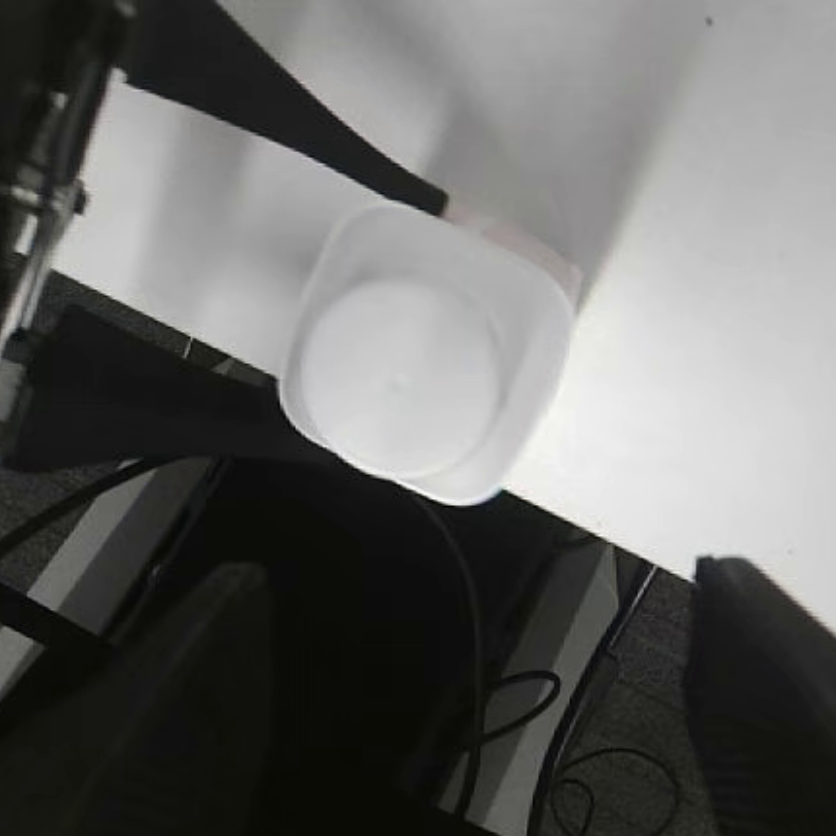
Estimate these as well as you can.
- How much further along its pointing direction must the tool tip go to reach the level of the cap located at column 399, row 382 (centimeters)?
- Approximately 7.3 centimeters
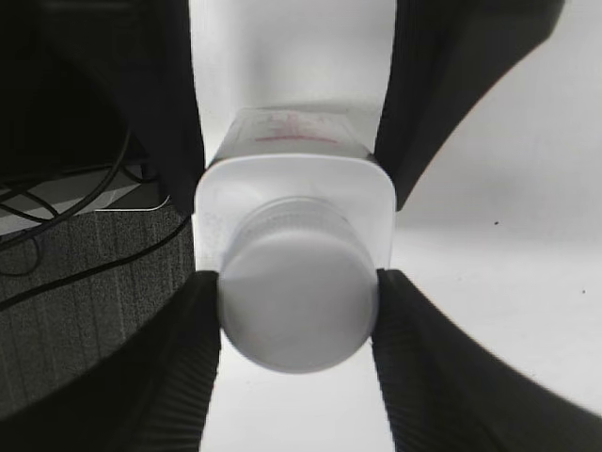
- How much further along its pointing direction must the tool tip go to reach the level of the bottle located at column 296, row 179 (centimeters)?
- Approximately 1.8 centimeters
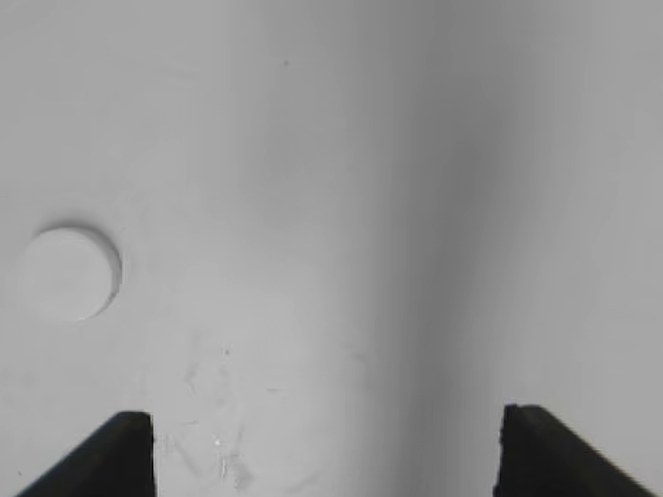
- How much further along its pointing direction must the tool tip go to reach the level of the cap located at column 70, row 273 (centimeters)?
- Approximately 18.1 centimeters
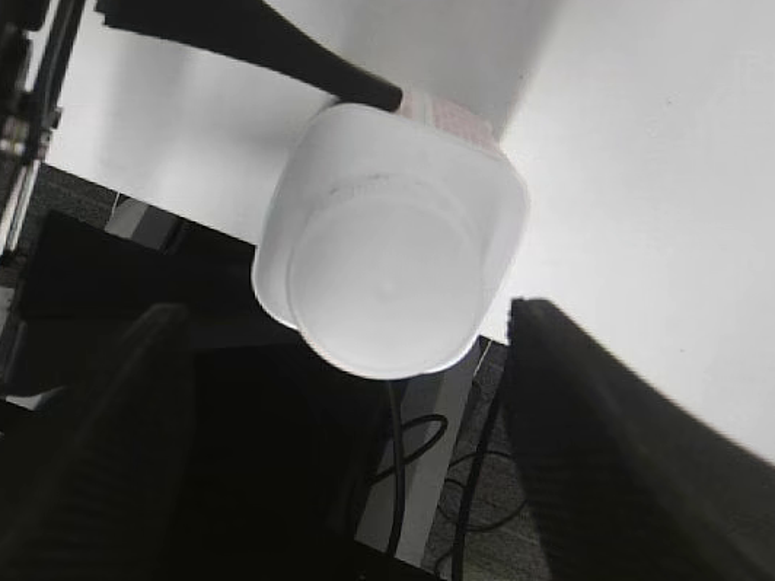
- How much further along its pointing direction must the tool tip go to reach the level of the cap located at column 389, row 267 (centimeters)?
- Approximately 2.3 centimeters
